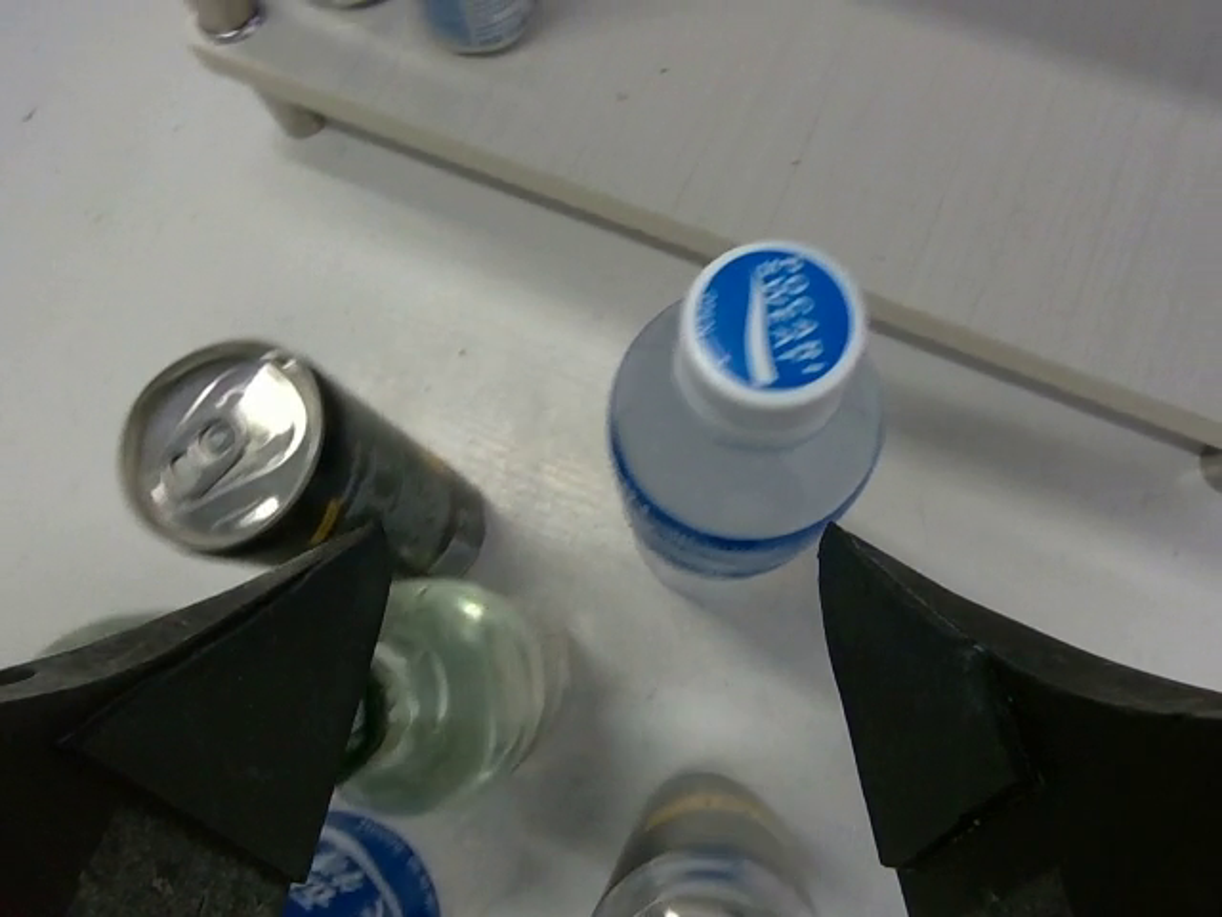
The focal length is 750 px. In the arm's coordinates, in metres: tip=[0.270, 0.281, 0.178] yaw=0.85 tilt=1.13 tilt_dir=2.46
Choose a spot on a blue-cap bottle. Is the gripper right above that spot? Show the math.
Blue-cap bottle: pixel (751, 411)
Where the gripper would land: (653, 600)
Offset right in the picture ≈ 0.028 m
Offset up in the picture ≈ 0.017 m
Picture right, in the arm's axes = (cos(yaw), sin(yaw)) = (cos(0.85), sin(0.85)) = (0.660, 0.751)
Picture up, in the arm's axes = (-sin(yaw), cos(yaw)) = (-0.751, 0.660)
Move = offset right × picture right + offset up × picture up = 0.028 × (0.660, 0.751) + 0.017 × (-0.751, 0.660) = (0.006, 0.032) m
Goal = tip + move = (0.270, 0.281) + (0.006, 0.032) = (0.276, 0.313) m
Distance to move = √(0.006² + 0.032²) = 0.033 m
Lined up (within 0.02 m)? 0.033 ≥ 0.02, so no
